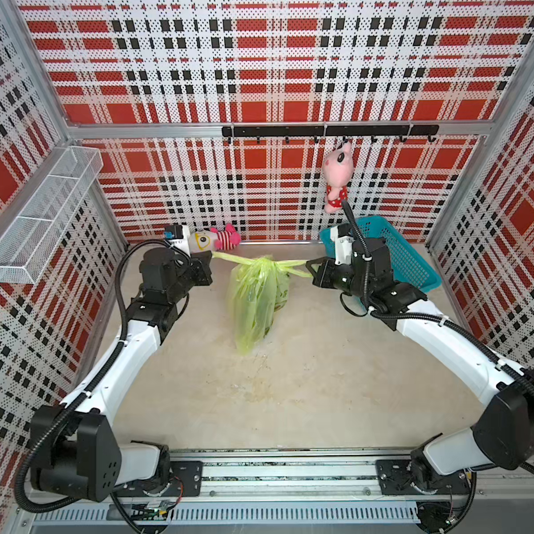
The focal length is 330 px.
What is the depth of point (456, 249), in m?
1.13
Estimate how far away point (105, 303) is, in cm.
112.8
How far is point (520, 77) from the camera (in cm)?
80.9
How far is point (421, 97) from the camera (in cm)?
86.4
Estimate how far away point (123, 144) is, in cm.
96.6
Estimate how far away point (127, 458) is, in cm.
54.1
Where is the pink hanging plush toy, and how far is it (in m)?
(337, 164), 0.929 m
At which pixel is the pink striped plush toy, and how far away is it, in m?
(226, 240), 1.166 m
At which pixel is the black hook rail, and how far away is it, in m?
(403, 132), 0.905 m
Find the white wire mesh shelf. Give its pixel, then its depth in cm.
(20, 256), 69.5 cm
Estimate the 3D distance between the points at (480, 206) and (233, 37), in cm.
84.9
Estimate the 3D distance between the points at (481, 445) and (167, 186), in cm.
104.0
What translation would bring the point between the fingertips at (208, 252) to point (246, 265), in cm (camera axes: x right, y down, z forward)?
9.6, 3.3, 0.6
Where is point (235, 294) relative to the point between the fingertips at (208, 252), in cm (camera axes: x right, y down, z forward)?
6.5, 10.7, 3.1
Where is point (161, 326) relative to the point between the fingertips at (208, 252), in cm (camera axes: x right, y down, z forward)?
-4.7, 15.1, -21.9
